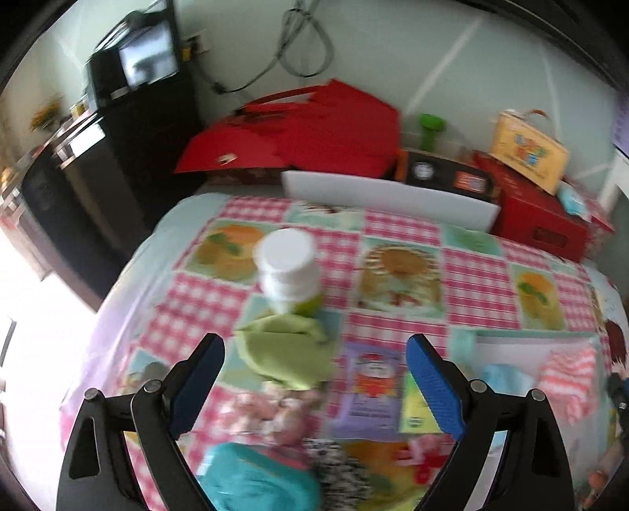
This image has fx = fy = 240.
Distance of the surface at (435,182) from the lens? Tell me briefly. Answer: Estimated at 35.7 centimeters.
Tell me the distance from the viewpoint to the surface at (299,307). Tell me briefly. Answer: Approximately 23.2 centimeters.
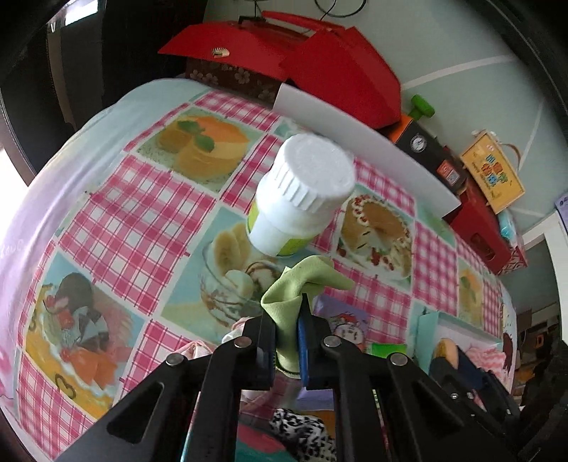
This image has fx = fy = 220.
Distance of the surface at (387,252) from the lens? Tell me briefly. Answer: Estimated at 24.4 centimeters.
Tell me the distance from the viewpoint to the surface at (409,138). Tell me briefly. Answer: Approximately 28.6 centimeters.
